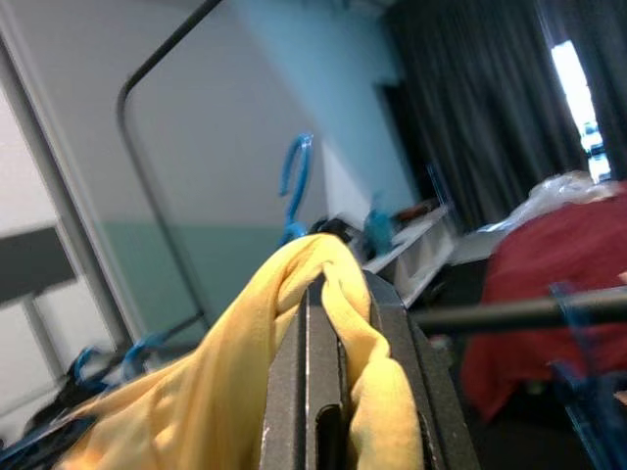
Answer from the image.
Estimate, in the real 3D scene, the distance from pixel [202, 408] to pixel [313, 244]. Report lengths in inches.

2 inches

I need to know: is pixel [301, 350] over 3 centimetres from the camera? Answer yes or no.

yes

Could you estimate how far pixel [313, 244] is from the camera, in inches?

4 inches

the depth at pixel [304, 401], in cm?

6 centimetres

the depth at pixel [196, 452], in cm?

10 centimetres

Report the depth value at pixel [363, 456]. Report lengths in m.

0.06 metres

